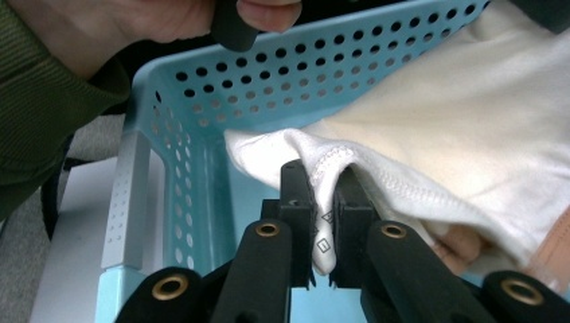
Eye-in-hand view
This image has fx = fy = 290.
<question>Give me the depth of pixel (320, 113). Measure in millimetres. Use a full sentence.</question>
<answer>Looking through the camera, pixel (320, 113) is about 269mm away.</answer>
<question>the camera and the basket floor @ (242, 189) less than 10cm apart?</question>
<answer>No</answer>
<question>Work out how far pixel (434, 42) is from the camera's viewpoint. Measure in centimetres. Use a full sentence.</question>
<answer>Measured from the camera, pixel (434, 42) is 24.4cm away.</answer>
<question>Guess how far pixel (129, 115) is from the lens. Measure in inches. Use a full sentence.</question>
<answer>The camera is separated from pixel (129, 115) by 7.0in.</answer>
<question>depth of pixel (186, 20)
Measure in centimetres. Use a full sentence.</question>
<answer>Seen from the camera, pixel (186, 20) lies at a depth of 14.3cm.</answer>
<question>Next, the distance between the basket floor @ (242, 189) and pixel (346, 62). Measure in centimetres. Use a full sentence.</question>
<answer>Measured point to point, the basket floor @ (242, 189) and pixel (346, 62) are 13.2cm apart.</answer>
